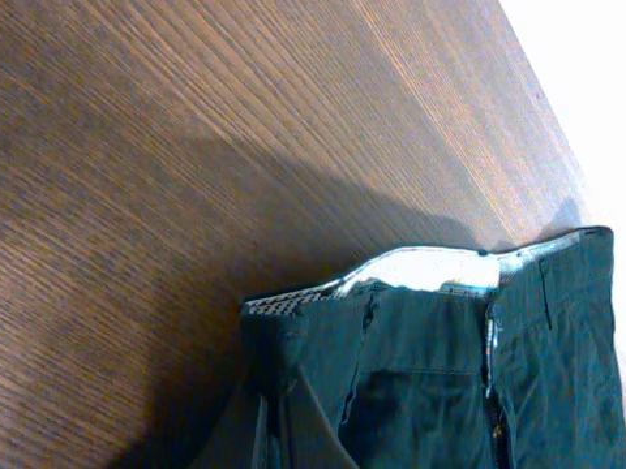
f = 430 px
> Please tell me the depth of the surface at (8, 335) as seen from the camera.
About 106 mm.
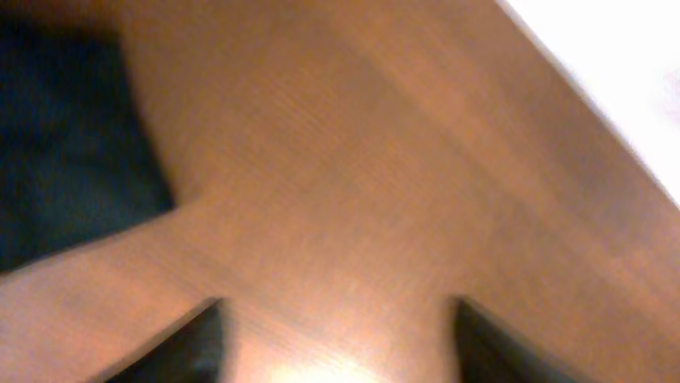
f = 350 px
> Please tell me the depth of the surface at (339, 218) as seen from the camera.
About 322 mm.
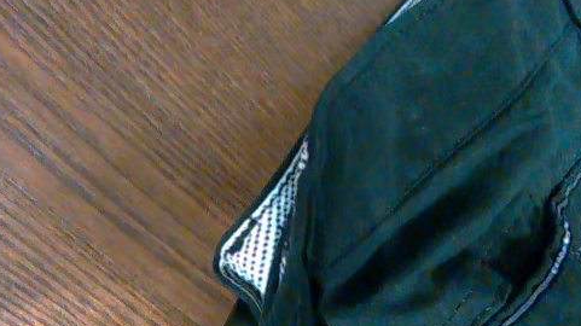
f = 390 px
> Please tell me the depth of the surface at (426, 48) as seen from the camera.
About 167 mm.
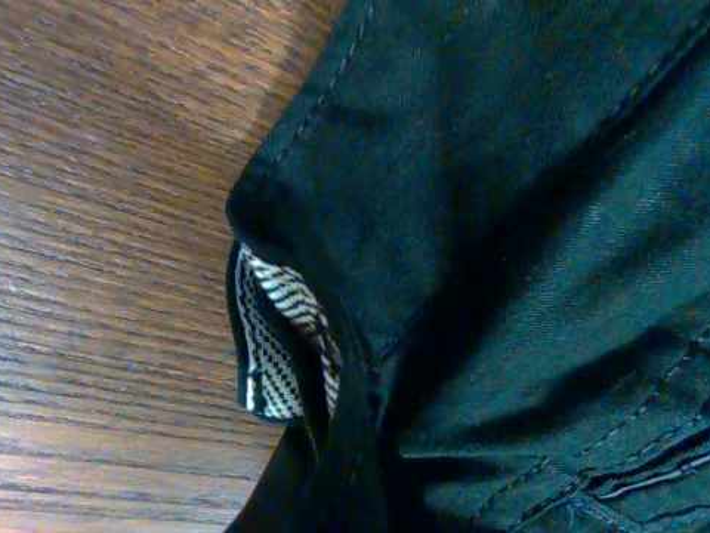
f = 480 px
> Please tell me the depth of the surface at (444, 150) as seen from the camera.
About 93 mm.
